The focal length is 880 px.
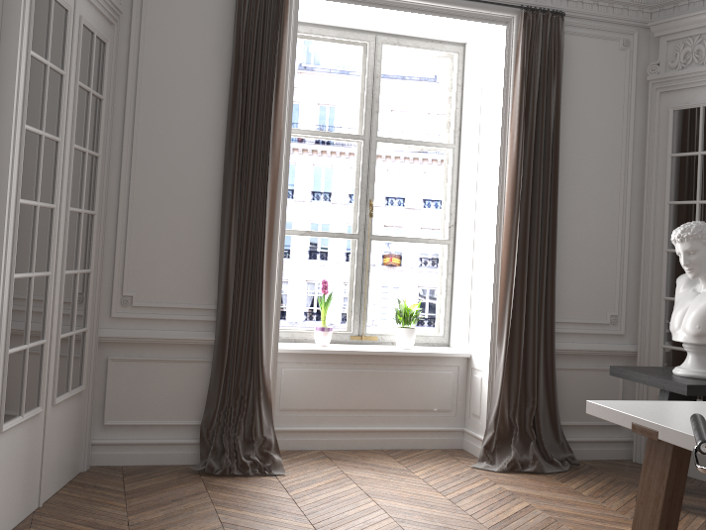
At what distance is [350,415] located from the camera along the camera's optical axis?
6.16m

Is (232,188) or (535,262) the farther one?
(535,262)

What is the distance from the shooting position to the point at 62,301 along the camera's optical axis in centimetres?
454

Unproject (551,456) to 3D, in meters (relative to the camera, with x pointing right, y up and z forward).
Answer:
(1.33, -1.28, 5.95)

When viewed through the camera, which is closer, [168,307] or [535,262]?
[168,307]

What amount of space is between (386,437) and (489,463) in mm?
769

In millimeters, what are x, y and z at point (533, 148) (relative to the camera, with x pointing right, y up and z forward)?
(1232, 800, 5950)

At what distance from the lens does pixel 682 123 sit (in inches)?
237

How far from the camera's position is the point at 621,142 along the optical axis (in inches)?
248

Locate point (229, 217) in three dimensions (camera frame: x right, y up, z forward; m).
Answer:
(-0.77, 0.30, 5.41)

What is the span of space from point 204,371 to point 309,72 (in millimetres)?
4663

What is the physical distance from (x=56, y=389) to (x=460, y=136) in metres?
3.56

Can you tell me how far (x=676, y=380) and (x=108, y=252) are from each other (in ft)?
11.2

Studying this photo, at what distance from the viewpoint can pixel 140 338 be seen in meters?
5.35

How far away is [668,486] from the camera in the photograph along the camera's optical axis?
11.8 ft

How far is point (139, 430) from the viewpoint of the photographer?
5.41m

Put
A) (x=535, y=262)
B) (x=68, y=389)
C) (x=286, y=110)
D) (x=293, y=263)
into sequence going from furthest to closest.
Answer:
(x=293, y=263)
(x=535, y=262)
(x=286, y=110)
(x=68, y=389)

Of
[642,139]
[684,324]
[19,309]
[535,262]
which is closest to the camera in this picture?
[19,309]

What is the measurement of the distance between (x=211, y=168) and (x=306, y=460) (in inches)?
78.0

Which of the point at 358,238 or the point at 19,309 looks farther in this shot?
the point at 358,238

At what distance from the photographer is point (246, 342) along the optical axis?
549 cm

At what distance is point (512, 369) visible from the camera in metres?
5.97

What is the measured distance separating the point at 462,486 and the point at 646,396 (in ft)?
5.60
